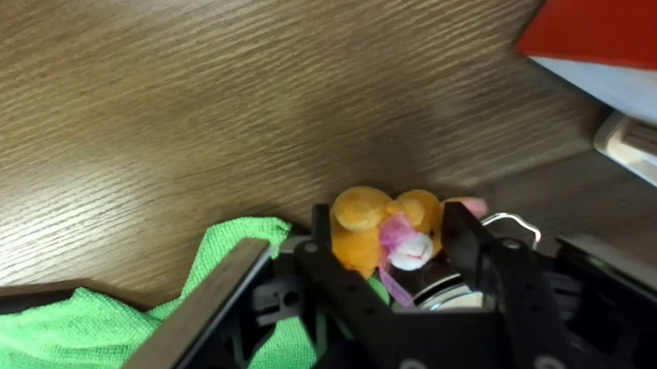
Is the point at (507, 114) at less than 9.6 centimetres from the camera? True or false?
False.

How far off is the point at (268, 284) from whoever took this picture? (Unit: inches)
That's 4.3 inches.

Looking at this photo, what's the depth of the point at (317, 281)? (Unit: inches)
Roughly 4.2 inches.

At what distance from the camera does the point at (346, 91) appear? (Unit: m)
Somewhere near 0.170 metres.

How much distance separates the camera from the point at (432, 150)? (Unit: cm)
Its depth is about 18.2 centimetres.

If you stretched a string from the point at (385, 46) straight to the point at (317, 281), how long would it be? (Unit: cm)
They're about 10.6 centimetres apart.

